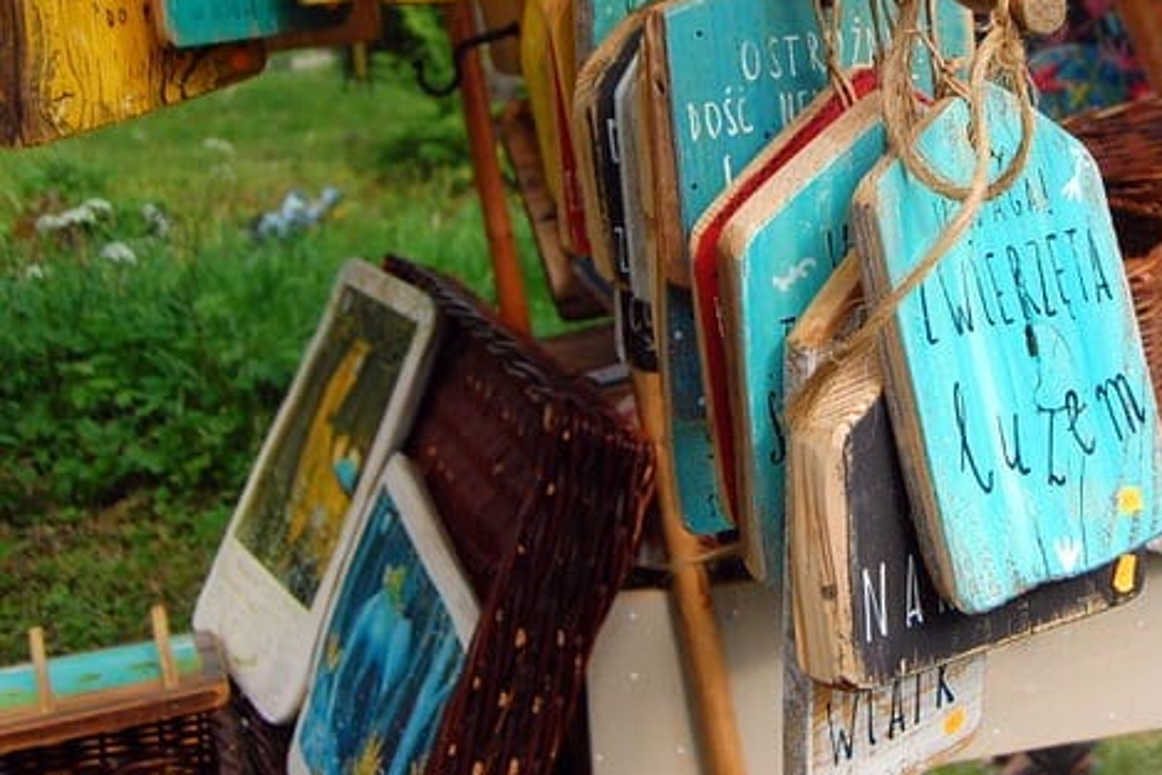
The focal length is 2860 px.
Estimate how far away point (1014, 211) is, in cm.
162.8
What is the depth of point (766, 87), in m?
1.75
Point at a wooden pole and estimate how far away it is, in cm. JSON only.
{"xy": [467, 75], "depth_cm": 246.1}
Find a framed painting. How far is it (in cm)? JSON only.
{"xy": [313, 484], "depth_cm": 251.7}
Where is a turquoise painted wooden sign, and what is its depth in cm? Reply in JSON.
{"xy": [1017, 365], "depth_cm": 161.6}
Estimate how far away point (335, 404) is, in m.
2.56
